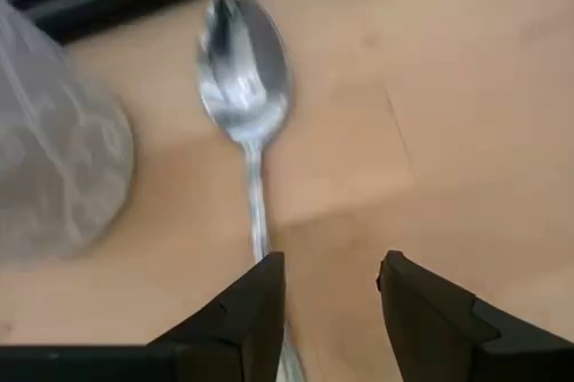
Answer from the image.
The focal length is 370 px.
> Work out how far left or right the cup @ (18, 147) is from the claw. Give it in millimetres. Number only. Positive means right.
-84
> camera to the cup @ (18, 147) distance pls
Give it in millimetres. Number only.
98
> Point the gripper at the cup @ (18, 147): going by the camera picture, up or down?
up
